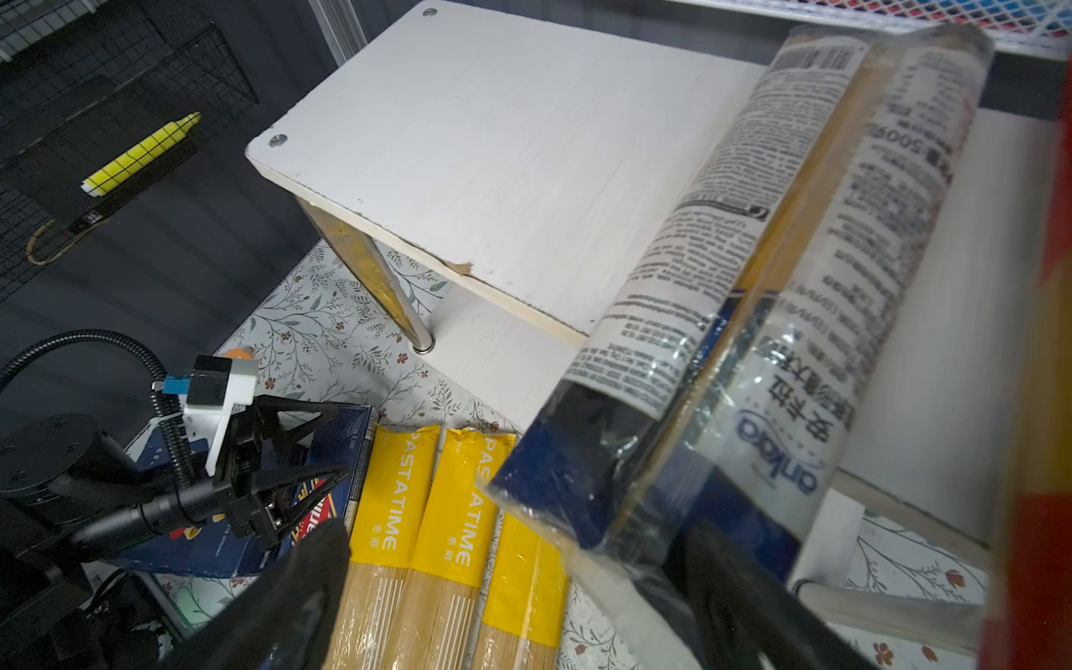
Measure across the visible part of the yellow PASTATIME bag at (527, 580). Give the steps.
True size ≈ 7.9 cm
Edges: (494, 573), (567, 589)
Size in pixels = √((567 − 494)² + (589 − 573)²) = 75 px
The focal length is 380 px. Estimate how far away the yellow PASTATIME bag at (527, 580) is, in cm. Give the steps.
Distance = focal length × true size ÷ size in pixels = 380 × 7.9 ÷ 75 = 40.0 cm
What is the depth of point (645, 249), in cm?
17.1
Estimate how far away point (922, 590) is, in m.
0.370
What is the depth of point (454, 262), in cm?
18.2
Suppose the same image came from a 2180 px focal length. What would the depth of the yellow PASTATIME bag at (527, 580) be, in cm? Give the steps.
Distance = focal length × true size ÷ size in pixels = 2180 × 7.9 ÷ 75 = 229.6 cm
